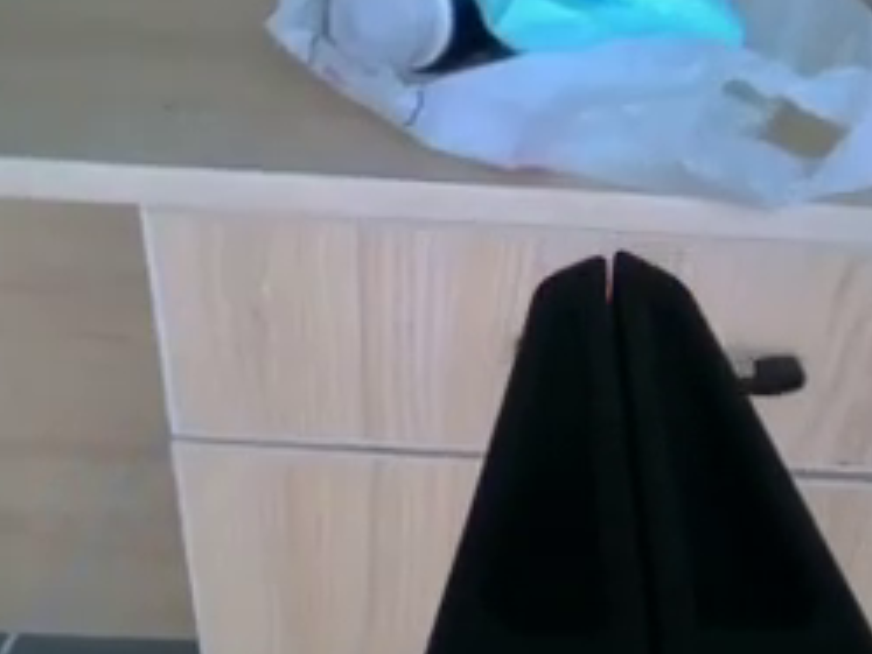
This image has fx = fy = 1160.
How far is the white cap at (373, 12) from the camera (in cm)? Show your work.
True span ≈ 5.6 cm
Edges: (327, 12), (453, 12)
Span in the image = 453 - 327 = 126 px
Distance from the camera = focal length · true span / span in the image = 1160 · 5.6 / 126 = 51.6 cm
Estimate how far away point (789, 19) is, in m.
0.511
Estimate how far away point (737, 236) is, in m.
0.482
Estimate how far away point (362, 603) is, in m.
0.629
